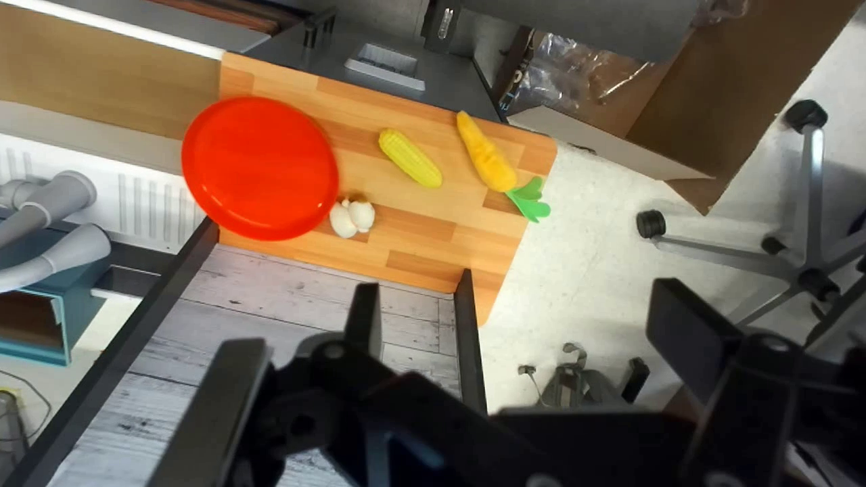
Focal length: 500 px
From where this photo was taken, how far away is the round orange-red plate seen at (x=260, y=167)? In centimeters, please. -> about 60 cm
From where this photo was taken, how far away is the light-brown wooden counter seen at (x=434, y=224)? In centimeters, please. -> about 64 cm
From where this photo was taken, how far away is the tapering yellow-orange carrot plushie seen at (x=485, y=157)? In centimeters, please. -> about 57 cm
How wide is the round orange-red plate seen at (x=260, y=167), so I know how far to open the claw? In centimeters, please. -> about 18 cm
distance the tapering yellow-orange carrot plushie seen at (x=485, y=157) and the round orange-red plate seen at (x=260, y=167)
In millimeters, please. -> about 271 mm
